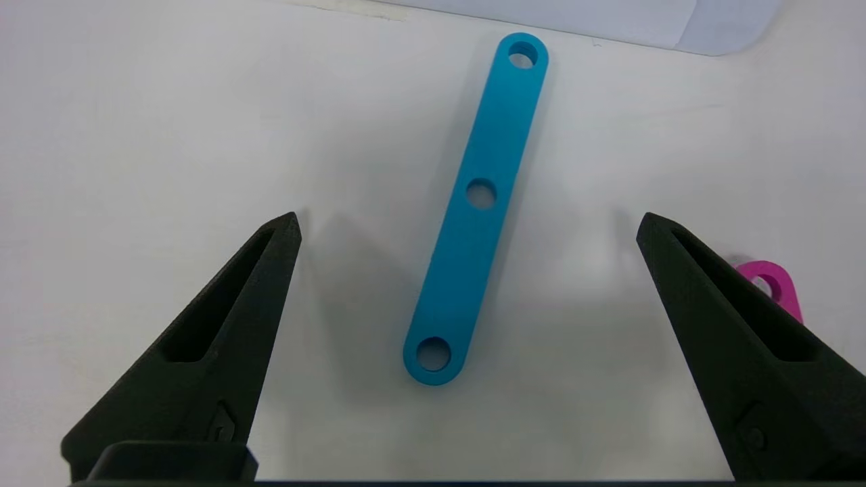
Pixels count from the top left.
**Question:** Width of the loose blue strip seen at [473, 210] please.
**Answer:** 1.8 cm.

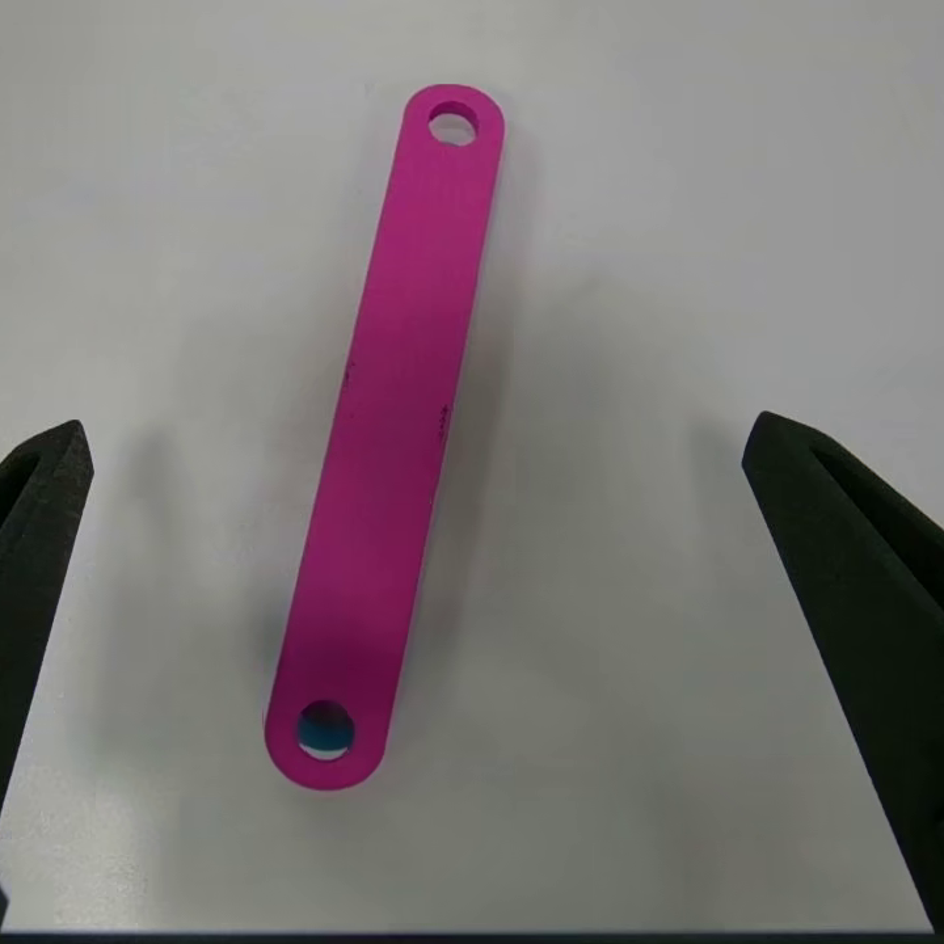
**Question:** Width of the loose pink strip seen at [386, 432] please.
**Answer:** 2.0 cm.

